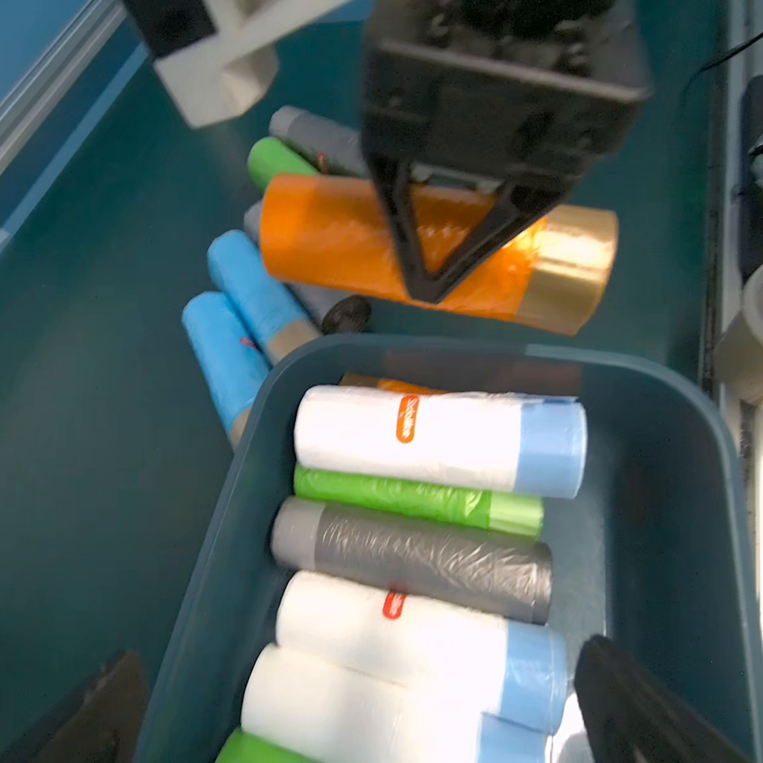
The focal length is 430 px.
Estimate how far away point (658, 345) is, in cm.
30.0
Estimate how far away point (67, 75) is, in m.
0.526
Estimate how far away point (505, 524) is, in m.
0.235
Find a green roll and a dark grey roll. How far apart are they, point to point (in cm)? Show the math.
Green roll: at (486, 510), depth ≈ 23.8 cm
Dark grey roll: at (473, 568), depth ≈ 22.4 cm
Difference in the image plane ≈ 2.7 cm
Depth difference = 23.8 - 22.4 = 1.4 cm
Total distance = sqrt(difference in the image plane^2 + depth difference^2) = sqrt(2.7^2 + 1.4^2) = 3.0 cm
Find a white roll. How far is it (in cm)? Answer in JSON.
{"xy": [325, 711], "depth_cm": 21.1}
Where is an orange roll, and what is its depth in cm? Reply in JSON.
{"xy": [325, 234], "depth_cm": 19.1}
